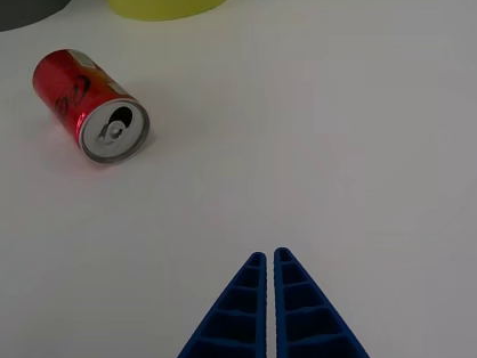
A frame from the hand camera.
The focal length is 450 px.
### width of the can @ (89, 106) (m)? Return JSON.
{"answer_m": 0.047}

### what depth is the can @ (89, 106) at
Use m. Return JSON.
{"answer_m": 0.303}

